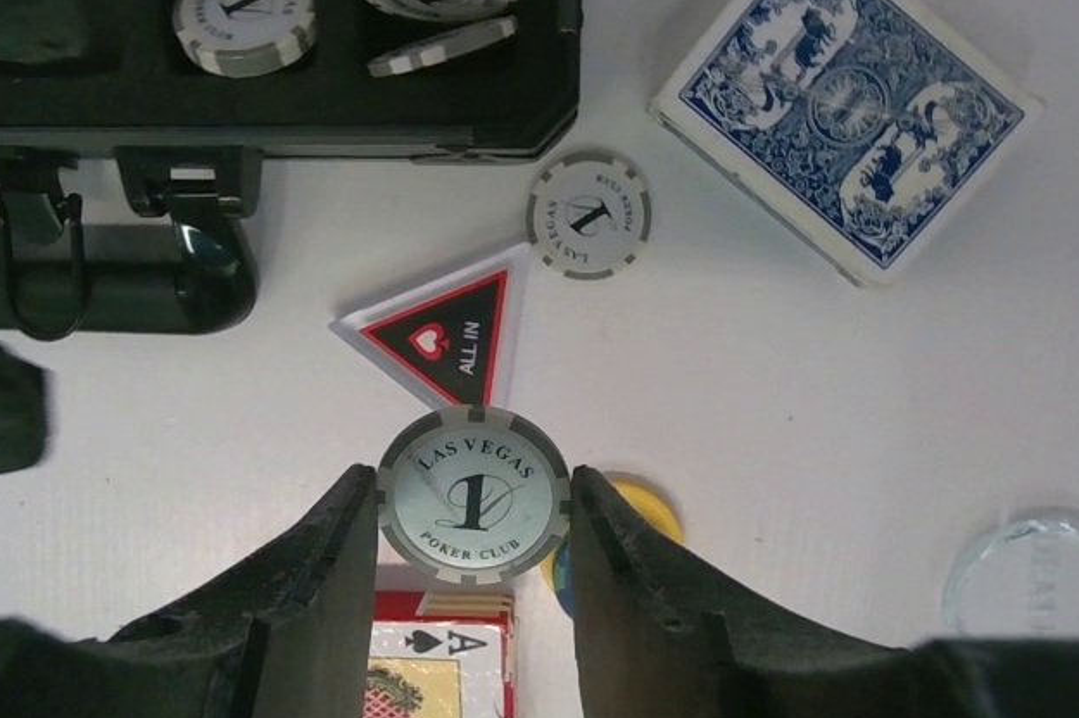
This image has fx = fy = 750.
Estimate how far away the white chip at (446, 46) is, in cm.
18.5
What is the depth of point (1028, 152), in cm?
22.5
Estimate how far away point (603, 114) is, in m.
0.23
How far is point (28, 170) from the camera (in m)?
0.22
